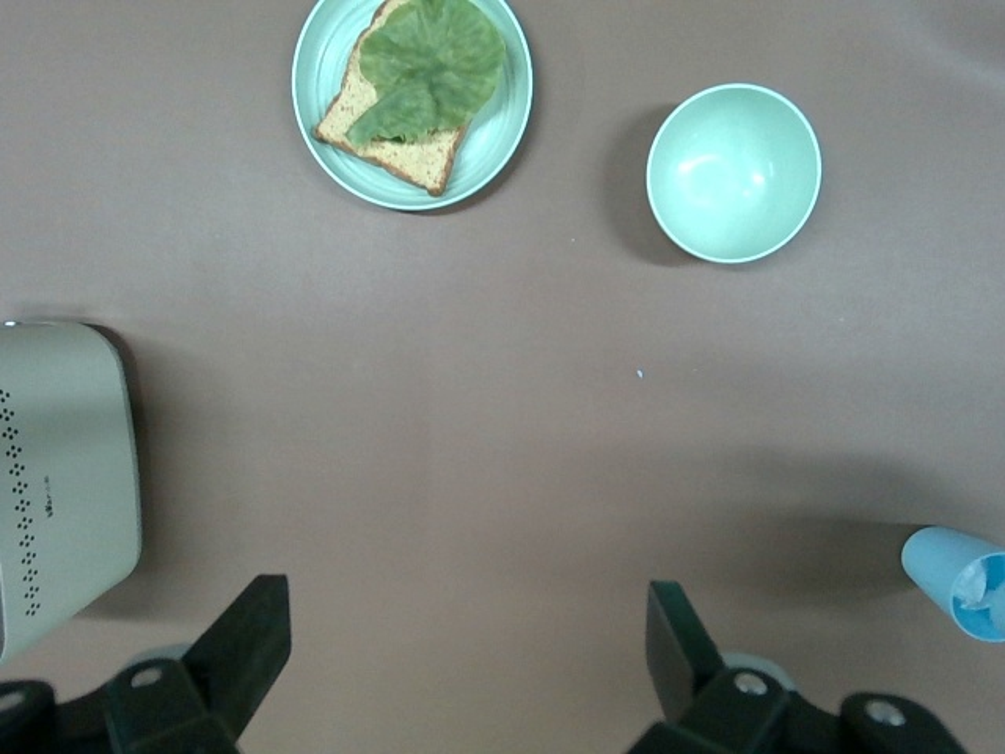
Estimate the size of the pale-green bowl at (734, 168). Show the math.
Actual size: about 13.2 cm
Edges: (670, 237), (797, 110)
Size in the image = sqrt((797 - 670)^2 + (237 - 110)^2) = 180 px
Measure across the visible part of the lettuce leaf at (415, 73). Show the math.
Actual size: about 11.2 cm
Edges: (361, 73), (500, 73)
Size in the image = 500 - 361 = 139 px
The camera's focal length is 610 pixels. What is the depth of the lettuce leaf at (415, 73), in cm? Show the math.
Distance from the camera = focal length * actual size / size in the image = 610 * 11.2 / 139 = 49.2 cm
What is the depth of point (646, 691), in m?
0.591
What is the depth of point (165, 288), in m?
0.550
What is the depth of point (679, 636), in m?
0.123
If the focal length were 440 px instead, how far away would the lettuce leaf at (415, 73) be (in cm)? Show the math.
Distance from the camera = focal length * actual size / size in the image = 440 * 11.2 / 139 = 35.5 cm
